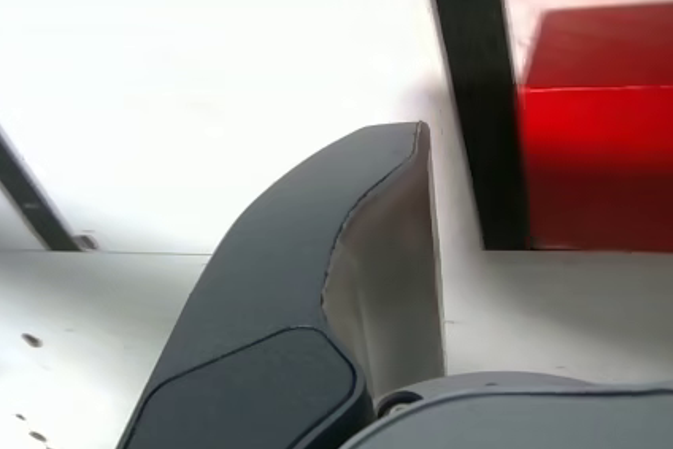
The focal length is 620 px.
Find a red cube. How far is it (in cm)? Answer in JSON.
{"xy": [630, 89], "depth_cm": 11.0}
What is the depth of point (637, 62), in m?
0.117
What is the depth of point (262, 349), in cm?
7.4
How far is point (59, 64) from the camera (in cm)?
19.6
